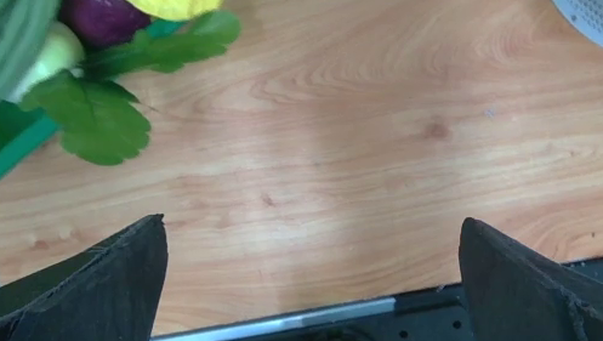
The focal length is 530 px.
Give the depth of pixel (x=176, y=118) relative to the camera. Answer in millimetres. 380
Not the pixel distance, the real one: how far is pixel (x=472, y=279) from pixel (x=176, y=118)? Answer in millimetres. 288
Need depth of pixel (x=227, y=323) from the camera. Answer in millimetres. 405
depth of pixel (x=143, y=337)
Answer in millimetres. 131
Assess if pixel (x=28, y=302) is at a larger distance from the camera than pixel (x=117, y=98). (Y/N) N
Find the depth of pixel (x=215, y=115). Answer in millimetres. 379
